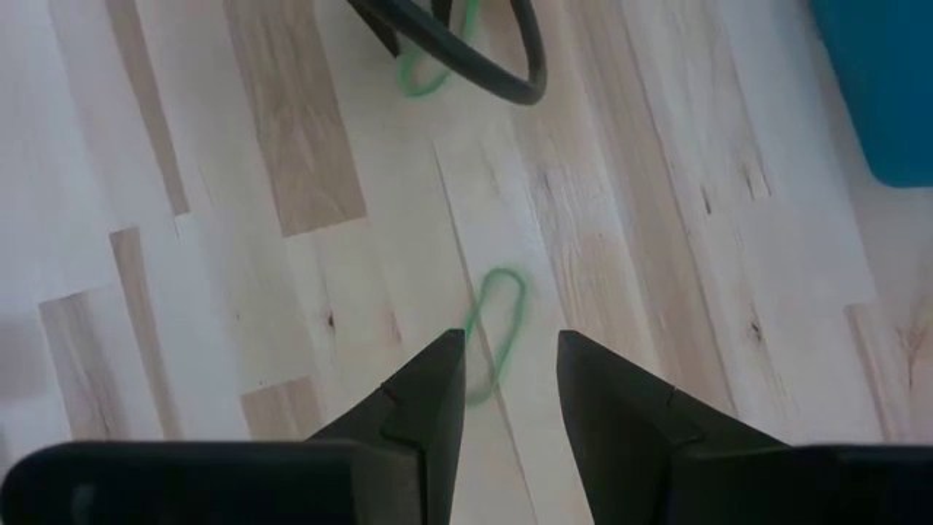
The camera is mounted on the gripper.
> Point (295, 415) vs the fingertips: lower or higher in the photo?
Lower
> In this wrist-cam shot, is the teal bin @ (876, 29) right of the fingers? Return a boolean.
True
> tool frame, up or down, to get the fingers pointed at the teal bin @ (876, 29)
Up
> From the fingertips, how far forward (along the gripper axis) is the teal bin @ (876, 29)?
159 millimetres
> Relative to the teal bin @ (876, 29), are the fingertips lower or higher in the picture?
Lower
